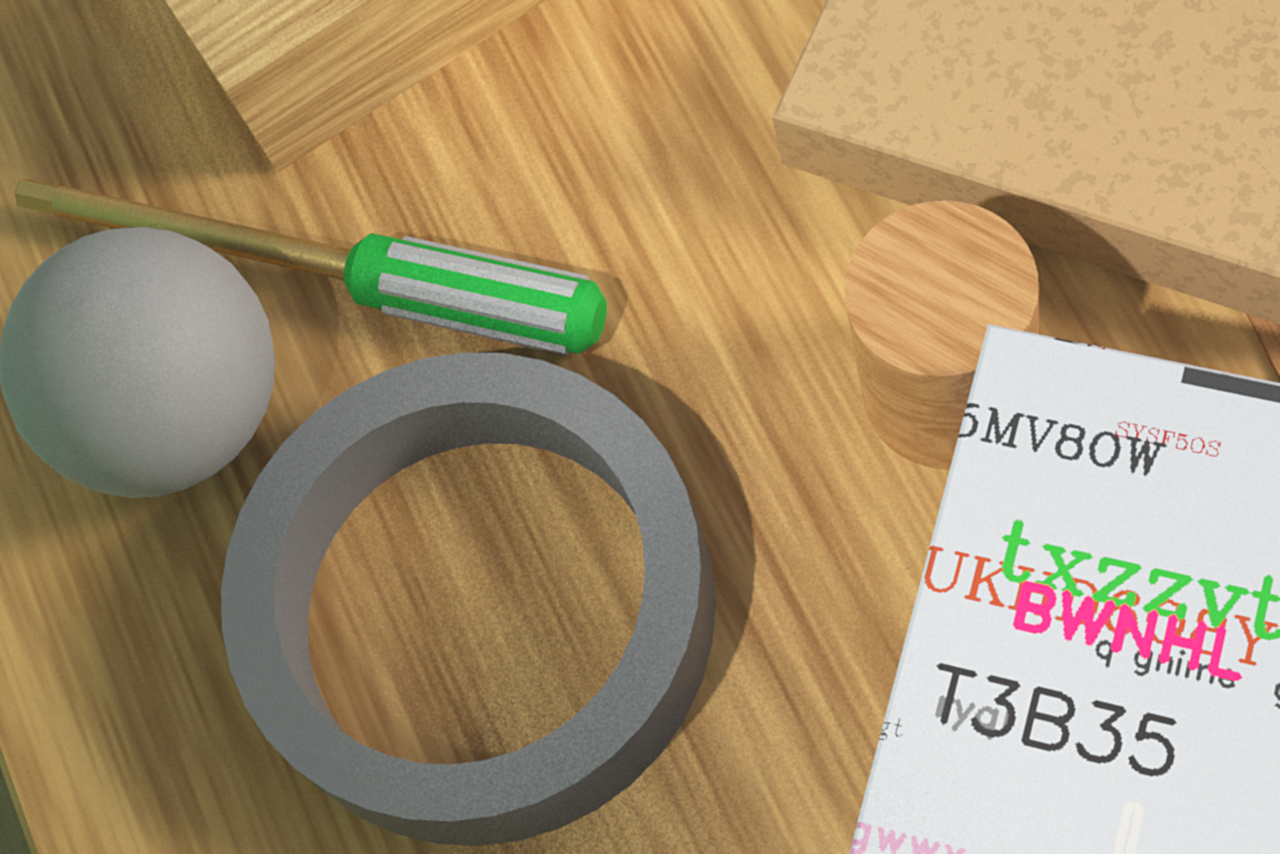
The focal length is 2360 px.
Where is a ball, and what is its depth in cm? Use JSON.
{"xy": [136, 362], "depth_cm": 46.9}
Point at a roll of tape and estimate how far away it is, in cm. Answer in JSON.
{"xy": [366, 458], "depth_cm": 49.6}
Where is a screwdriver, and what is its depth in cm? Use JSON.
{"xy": [381, 272], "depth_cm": 51.0}
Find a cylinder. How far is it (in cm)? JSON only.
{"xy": [932, 318], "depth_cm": 44.9}
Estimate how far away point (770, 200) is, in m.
0.52
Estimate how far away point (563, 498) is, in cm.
50.2
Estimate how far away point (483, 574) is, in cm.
49.9
